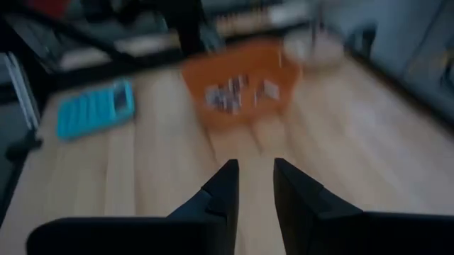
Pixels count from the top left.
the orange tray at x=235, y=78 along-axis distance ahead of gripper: 42 cm
